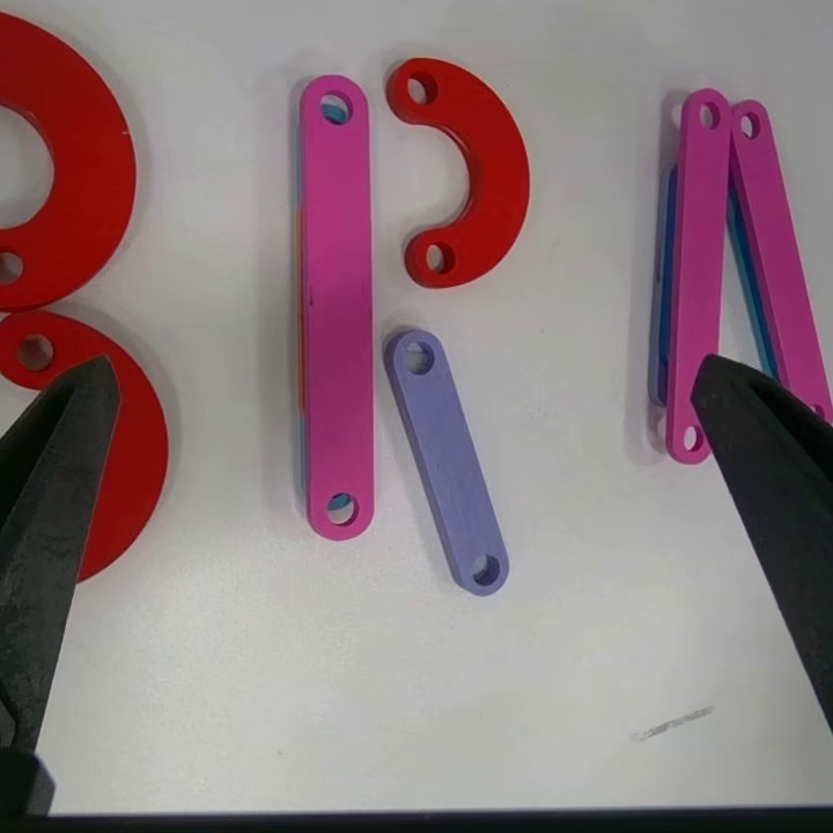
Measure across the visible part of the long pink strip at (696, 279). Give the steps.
True span ~ 13.1 cm
Edge pixels: (686, 463), (707, 88)
Span in pixels = sqrt((707 - 686)**2 + (463 - 88)**2) = 376 px
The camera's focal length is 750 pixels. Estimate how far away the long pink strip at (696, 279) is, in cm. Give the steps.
Depth = focal length * true span / span in pixels = 750 * 13.1 / 376 = 26.1 cm
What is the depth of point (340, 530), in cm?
21.5
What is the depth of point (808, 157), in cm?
29.4
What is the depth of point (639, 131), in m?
0.26
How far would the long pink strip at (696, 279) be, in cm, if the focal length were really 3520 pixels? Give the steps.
Depth = focal length * true span / span in pixels = 3520 * 13.1 / 376 = 122.6 cm
